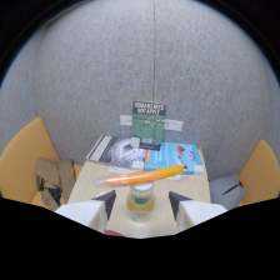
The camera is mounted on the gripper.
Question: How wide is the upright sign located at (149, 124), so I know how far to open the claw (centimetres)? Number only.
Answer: 13.7

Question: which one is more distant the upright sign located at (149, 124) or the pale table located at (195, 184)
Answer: upright sign

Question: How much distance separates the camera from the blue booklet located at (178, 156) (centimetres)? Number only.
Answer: 46.5

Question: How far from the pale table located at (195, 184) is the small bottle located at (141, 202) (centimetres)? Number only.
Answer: 29.6

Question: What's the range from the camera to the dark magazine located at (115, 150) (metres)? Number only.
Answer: 0.496

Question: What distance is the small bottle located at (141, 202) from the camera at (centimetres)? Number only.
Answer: 17.9

